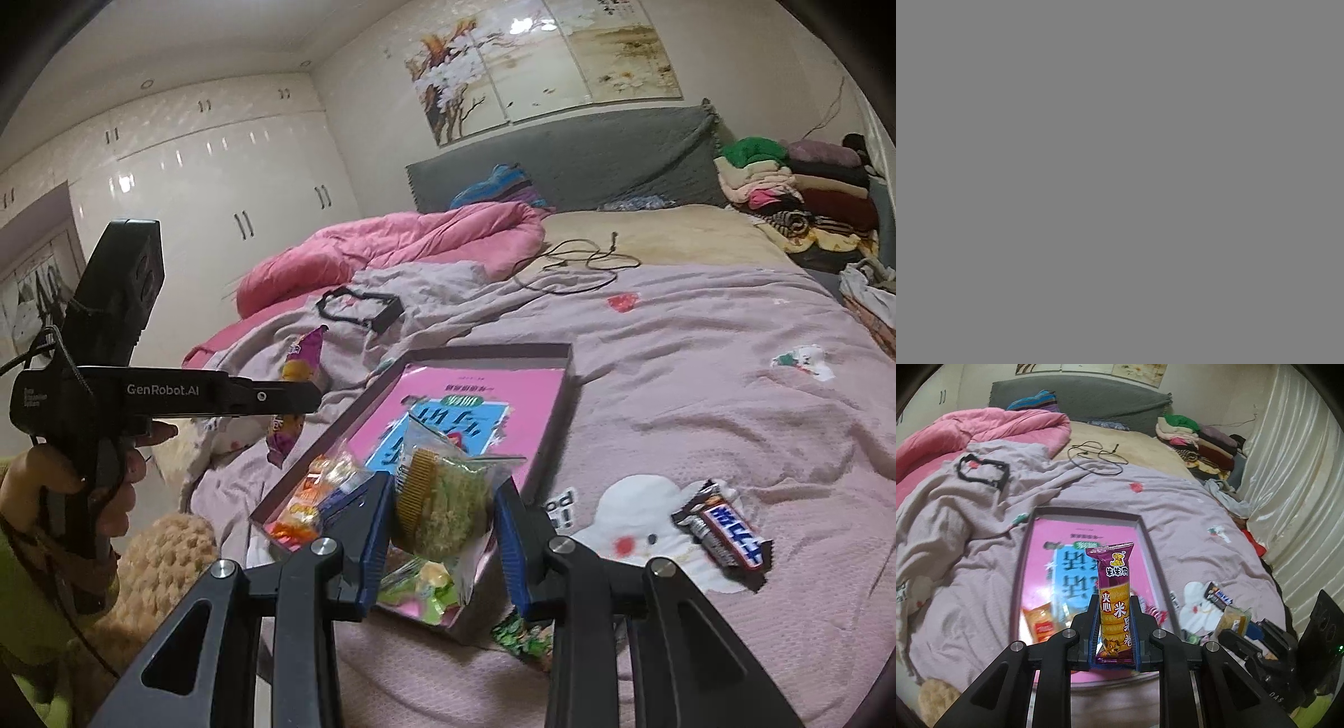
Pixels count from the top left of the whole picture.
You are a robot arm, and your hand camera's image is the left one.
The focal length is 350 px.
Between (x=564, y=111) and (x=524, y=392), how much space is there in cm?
224.1

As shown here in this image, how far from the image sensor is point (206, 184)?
1639 millimetres

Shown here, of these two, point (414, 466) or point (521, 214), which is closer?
point (414, 466)

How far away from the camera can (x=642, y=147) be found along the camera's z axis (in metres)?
1.31

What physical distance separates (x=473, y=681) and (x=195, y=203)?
267.1 cm

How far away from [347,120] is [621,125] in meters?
2.26

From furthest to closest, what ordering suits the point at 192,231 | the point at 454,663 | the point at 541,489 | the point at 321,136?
the point at 321,136 → the point at 192,231 → the point at 541,489 → the point at 454,663

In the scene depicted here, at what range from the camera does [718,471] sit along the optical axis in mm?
179

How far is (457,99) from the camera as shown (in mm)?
1791

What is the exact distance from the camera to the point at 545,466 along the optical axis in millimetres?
261

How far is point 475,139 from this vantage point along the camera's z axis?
1953 mm

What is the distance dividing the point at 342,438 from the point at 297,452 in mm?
77

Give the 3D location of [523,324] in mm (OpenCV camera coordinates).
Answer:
(118, -101, 496)

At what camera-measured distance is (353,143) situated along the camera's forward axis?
7.825ft

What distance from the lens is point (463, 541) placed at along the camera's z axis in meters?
0.10

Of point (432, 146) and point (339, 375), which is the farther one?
point (432, 146)

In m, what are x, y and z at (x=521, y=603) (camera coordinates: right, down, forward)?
(0.018, 0.048, 0.066)
